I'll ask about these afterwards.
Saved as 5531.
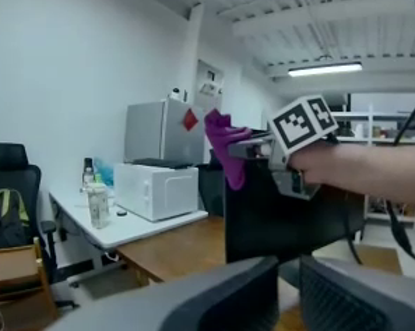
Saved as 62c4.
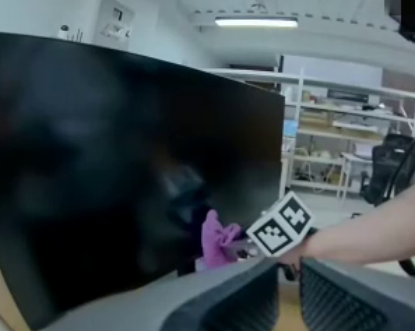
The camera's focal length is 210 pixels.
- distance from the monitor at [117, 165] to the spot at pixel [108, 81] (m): 0.11
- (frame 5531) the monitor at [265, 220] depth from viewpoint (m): 0.48
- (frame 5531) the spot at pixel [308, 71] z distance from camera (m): 2.66
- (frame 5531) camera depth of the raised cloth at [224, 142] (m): 0.40
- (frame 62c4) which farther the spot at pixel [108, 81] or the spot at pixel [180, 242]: spot at pixel [180, 242]
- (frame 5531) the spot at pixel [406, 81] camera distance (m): 2.25
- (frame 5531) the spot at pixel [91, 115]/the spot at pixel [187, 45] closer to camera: spot at pixel [91, 115]
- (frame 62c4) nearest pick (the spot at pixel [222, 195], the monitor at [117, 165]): monitor at [117, 165]
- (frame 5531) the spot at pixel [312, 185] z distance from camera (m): 0.32
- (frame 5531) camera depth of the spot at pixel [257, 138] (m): 0.35
